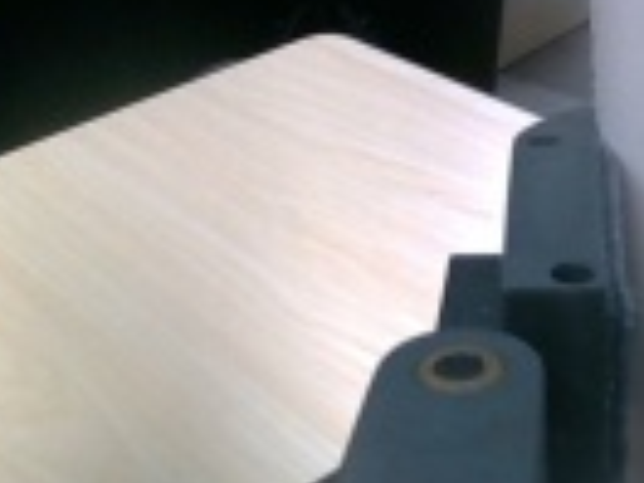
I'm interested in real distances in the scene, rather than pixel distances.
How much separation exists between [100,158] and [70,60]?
87.2cm

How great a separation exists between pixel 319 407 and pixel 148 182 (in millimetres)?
233

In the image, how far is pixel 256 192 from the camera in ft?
2.119

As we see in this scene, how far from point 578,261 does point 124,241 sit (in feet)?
1.823

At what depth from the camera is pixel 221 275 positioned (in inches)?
22.90

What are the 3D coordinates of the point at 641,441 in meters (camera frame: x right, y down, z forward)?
(0.028, 0.018, 0.093)

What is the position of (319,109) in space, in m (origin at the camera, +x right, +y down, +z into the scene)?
(0.000, -0.089, 0.726)

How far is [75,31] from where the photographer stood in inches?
59.42

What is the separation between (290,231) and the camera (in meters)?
0.610

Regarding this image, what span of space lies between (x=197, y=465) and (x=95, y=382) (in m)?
0.079

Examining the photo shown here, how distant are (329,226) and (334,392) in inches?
5.38

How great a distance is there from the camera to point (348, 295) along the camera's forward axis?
1.823ft

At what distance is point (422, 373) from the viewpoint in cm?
7.1

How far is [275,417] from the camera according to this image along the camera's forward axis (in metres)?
0.489

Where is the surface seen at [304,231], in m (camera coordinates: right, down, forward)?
(-0.007, -0.006, 0.608)

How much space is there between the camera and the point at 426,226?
599 mm

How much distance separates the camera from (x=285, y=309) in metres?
0.552
